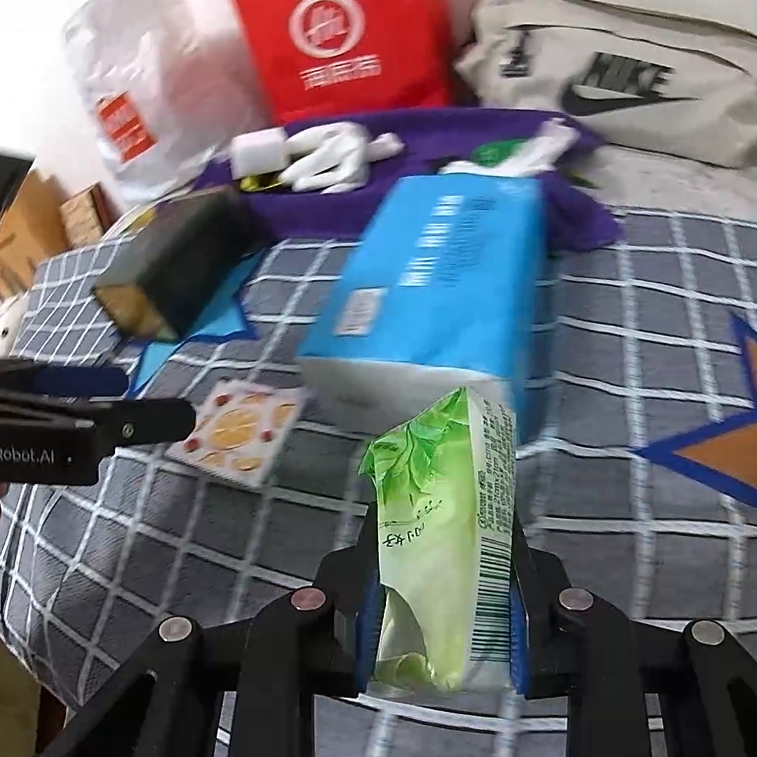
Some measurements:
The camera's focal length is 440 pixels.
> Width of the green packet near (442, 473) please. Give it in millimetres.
about 31mm
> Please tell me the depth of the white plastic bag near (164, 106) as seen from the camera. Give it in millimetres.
about 352mm
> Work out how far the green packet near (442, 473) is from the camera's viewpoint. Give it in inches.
about 3.9in
